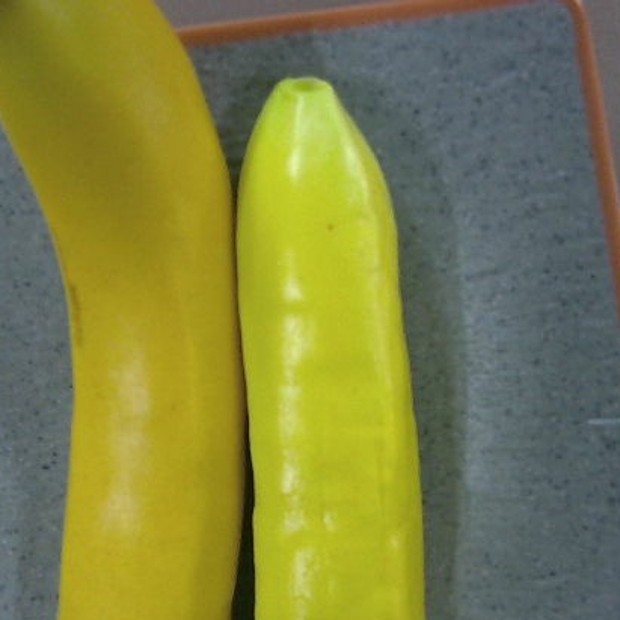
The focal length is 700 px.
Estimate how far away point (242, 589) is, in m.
0.154
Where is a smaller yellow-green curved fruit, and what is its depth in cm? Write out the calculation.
Position in the image: (340, 619)
Opposite edges: (249, 405), (410, 398)
Span in pixels = √((410 − 249)² + (405 − 398)²) = 161 px
Real span ≈ 3.3 cm
Distance = focal length × real span / span in pixels = 700 × 3.3 / 161 = 14.3 cm
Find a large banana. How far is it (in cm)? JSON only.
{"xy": [92, 82], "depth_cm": 11.8}
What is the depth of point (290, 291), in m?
0.139
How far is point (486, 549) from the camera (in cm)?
16.6
